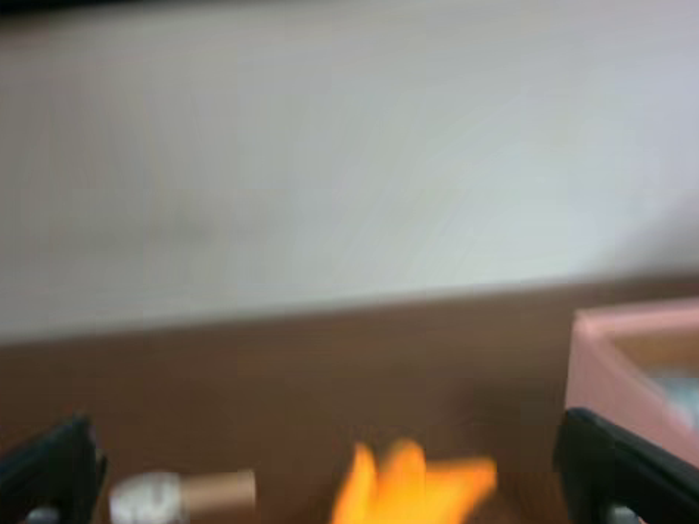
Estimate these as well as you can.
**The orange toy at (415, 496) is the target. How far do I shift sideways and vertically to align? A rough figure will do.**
Approximately 46 mm to the right and 161 mm down.

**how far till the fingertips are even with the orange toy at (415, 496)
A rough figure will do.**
113 mm forward.

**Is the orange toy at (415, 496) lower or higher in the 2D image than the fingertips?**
In the 2D image, the orange toy at (415, 496) appears lower than the fingertips.

